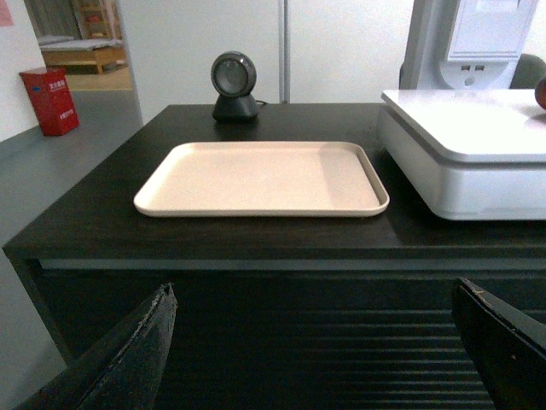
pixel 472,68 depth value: 59.6 cm.
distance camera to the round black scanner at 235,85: 68.9 cm.
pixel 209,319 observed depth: 37.6 cm.
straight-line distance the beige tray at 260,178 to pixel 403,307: 24.3 cm.
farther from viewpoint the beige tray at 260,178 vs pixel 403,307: The beige tray at 260,178.
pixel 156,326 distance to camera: 8.8 cm.
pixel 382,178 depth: 47.2 cm.
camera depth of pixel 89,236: 36.6 cm.
